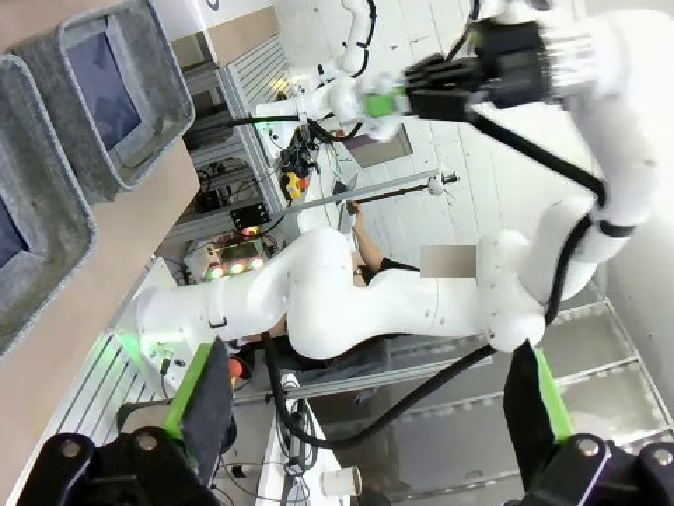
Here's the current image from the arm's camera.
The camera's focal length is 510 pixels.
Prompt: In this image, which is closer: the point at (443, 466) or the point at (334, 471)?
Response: Closer: the point at (334, 471)

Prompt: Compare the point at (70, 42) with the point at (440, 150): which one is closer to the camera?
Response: Should be the point at (70, 42).

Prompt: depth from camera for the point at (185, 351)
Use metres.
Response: About 0.88m from the camera.

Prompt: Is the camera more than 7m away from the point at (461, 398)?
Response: no

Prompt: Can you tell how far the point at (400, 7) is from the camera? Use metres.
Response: It's roughly 3.00m from the lens.

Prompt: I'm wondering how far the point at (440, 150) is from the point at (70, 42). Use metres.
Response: The distance is about 3.03m.

